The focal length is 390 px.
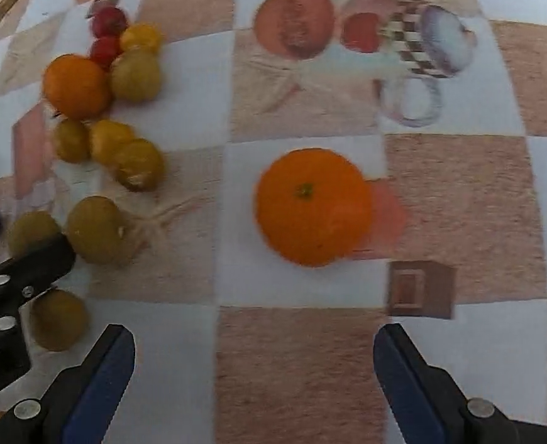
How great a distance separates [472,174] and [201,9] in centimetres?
16.1

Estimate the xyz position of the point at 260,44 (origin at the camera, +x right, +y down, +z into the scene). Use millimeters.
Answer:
(-5, -85, 172)

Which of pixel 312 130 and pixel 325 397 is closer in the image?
pixel 325 397

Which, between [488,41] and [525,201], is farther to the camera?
[488,41]

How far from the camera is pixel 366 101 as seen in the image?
6.01 inches

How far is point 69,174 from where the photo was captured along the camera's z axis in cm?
17.7

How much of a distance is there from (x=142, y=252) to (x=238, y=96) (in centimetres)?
8.0

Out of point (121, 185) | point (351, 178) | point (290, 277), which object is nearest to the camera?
point (351, 178)

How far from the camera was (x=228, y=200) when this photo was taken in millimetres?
154

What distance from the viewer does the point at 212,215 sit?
0.504 ft

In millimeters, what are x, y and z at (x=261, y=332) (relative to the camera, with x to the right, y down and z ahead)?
(-4, 40, 137)

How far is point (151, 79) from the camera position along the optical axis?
0.161 meters

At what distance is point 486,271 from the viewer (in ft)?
0.412

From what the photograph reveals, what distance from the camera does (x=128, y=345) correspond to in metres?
0.104

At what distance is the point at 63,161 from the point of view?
0.180 m

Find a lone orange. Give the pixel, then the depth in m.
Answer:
(313,207), 0.115 m

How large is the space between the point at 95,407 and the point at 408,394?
2.97 inches

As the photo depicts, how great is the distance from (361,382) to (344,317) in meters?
0.024
